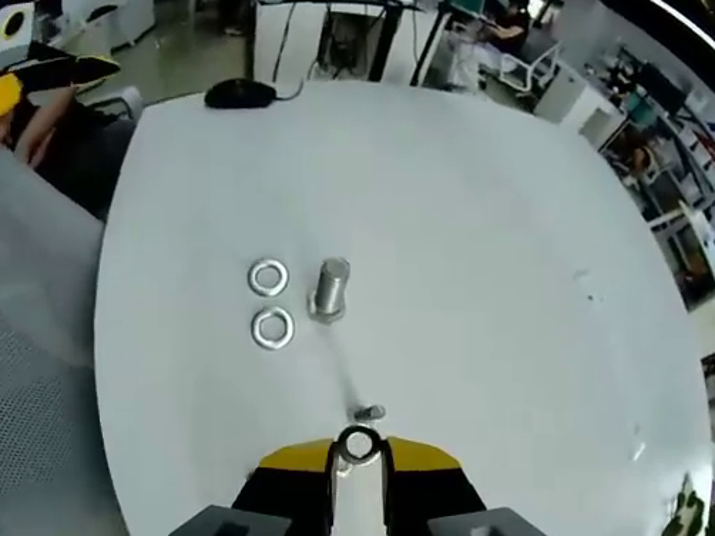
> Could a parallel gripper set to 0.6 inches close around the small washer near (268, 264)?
no
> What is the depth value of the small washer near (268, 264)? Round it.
0.26 metres
